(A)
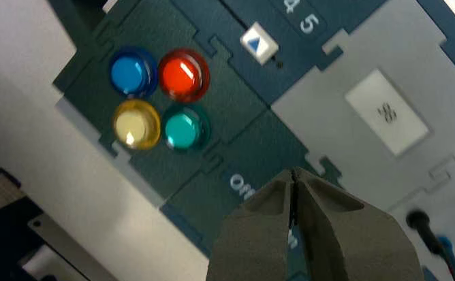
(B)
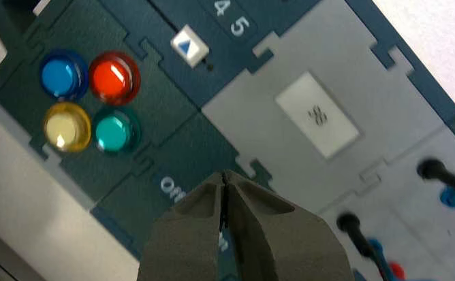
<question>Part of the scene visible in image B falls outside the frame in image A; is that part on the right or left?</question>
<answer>right</answer>
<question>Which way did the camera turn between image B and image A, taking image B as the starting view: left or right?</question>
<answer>left</answer>
